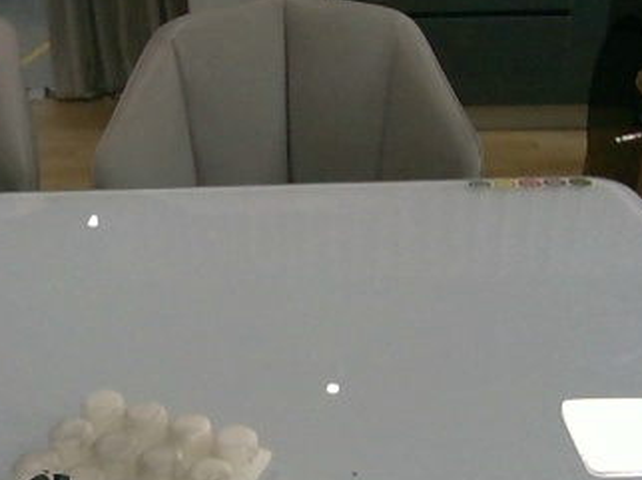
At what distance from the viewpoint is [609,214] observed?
84.1cm

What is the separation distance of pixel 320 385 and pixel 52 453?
0.187 meters

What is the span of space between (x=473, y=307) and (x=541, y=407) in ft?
0.457

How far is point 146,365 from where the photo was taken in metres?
0.580

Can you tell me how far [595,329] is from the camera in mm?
633

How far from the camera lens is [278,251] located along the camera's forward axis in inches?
29.95

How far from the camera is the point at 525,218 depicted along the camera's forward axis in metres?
0.832

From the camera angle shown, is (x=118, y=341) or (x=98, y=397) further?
(x=118, y=341)

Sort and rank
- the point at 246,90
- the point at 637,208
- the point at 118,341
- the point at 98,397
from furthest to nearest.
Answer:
1. the point at 246,90
2. the point at 637,208
3. the point at 118,341
4. the point at 98,397

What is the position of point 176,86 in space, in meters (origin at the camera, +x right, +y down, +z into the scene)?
(-0.181, -0.190, 1.003)

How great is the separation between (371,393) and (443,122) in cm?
50.9

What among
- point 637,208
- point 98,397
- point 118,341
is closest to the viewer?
point 98,397

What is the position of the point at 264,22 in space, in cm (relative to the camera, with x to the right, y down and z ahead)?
(-7.3, -27.4, 103.1)

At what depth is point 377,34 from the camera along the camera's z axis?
1020 millimetres

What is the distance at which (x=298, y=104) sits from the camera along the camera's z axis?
103.7 cm

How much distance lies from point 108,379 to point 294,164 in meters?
0.549

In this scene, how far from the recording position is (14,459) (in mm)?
474

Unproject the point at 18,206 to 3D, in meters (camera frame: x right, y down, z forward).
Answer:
(-0.333, -0.037, 0.866)

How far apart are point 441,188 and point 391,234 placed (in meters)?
0.135

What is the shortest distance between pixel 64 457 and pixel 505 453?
10.80 inches

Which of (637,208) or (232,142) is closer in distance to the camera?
(637,208)

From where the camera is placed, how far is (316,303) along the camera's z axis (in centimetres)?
67.1

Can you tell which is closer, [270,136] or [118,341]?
[118,341]
